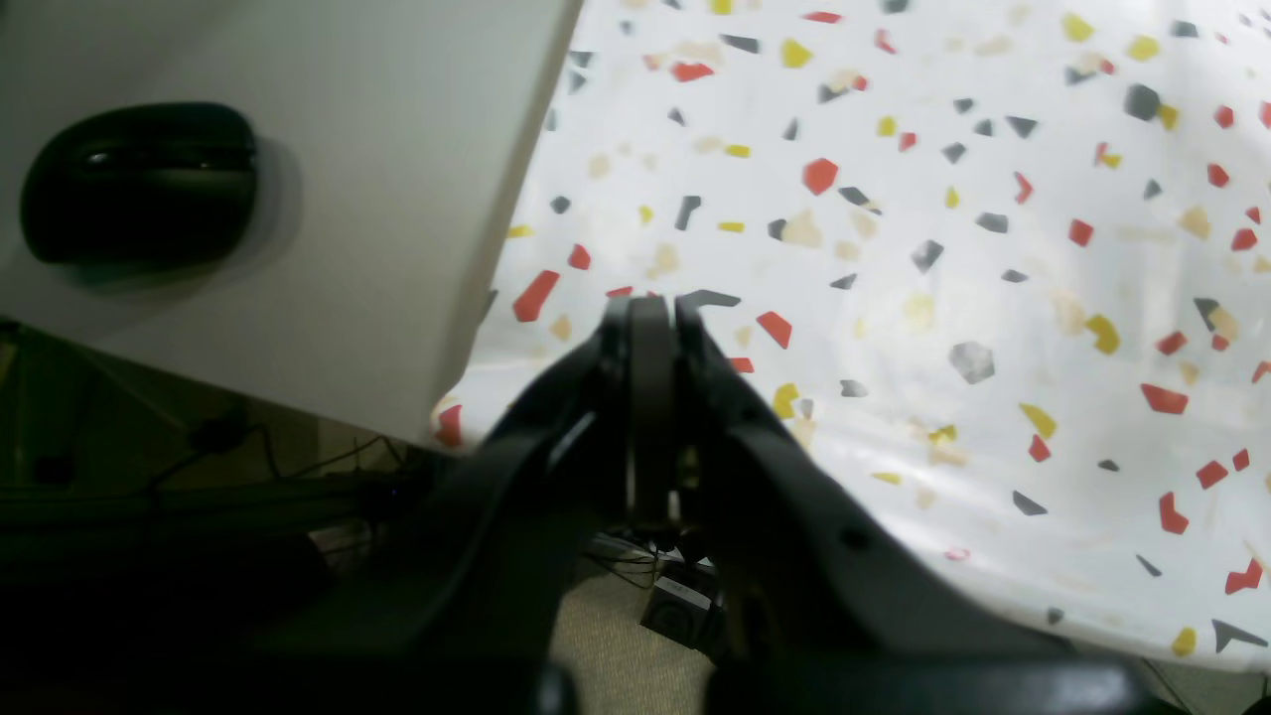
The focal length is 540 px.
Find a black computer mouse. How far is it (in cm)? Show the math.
Location: (138, 185)
Endpoints: (133, 106), (145, 278)
Size in pixels = sqrt((145 - 133)^2 + (278 - 106)^2) = 172 px
Actual size: about 6.9 cm
Distance from the camera = focal length * actual size / size in pixels = 540 * 6.9 / 172 = 21.7 cm
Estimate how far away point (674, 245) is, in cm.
20.0
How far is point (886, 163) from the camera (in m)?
0.197
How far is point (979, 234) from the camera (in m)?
0.188
